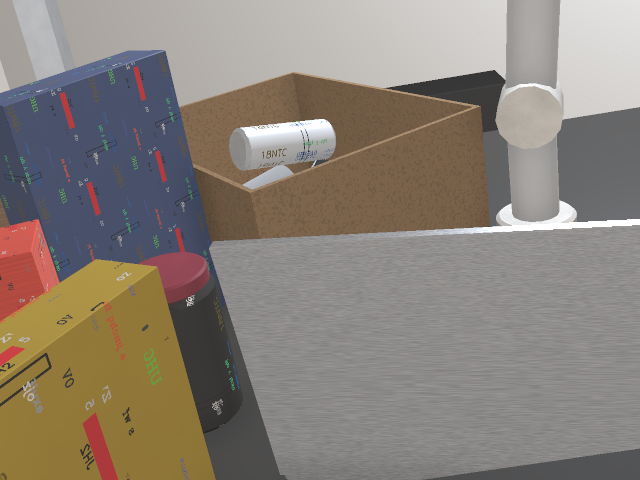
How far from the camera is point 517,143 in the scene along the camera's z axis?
86.5 cm

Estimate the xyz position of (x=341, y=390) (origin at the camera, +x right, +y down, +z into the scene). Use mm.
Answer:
(15, 107, 564)

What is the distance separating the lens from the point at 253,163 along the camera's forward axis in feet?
3.229

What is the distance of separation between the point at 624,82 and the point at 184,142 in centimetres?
252.8

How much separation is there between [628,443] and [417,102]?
0.539 m

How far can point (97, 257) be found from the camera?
772 mm

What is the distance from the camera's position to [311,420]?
0.588m

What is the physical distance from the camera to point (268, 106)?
1.193 meters

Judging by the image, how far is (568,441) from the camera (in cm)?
54.9

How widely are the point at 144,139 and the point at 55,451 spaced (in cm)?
39.3

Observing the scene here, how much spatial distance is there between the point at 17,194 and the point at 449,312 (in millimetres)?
427

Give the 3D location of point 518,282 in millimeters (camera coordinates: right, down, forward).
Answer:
(121, 26, 483)

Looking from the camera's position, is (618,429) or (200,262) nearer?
(618,429)

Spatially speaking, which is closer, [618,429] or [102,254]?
[618,429]

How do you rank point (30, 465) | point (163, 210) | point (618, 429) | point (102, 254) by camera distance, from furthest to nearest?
point (163, 210), point (102, 254), point (618, 429), point (30, 465)

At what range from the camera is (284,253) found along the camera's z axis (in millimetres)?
506

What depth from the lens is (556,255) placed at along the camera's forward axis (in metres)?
0.467
